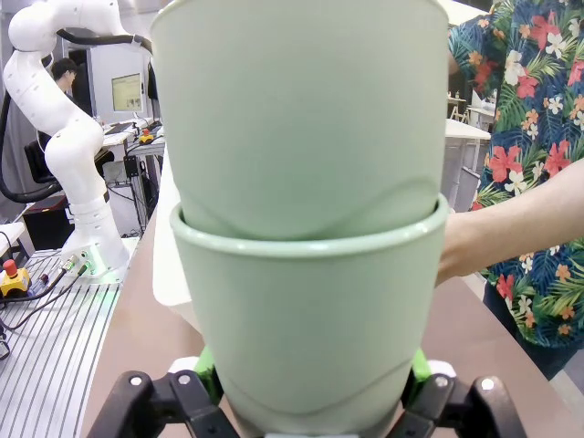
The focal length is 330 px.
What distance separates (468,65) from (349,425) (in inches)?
24.91

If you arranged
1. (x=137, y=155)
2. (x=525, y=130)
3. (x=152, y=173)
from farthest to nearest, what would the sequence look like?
(x=152, y=173) → (x=137, y=155) → (x=525, y=130)

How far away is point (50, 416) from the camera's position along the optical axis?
0.407 m

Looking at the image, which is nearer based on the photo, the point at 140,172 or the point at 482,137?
the point at 482,137

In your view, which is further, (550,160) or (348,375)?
(550,160)

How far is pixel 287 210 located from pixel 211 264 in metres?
0.022

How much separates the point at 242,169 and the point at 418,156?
3.7cm

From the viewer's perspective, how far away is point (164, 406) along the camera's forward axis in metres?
0.088

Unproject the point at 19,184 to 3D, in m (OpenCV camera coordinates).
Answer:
(-3.665, -0.608, 3.270)

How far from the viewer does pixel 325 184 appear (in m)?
0.061

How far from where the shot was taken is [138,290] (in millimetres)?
530

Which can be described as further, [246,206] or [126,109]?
[126,109]

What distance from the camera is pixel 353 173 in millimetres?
60

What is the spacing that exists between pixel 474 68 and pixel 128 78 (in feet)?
10.256

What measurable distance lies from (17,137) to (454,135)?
4885 mm

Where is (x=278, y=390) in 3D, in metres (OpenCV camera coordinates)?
(-0.004, 0.043, 0.081)

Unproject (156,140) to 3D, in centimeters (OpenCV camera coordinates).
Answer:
(-98.4, -65.2, 216.5)

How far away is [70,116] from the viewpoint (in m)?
0.638

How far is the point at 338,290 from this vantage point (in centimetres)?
6.5

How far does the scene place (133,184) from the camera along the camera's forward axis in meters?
2.234

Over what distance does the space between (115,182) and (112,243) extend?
1.783 meters

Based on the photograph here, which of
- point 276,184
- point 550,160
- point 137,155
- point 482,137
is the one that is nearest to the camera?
point 276,184

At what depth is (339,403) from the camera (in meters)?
0.082
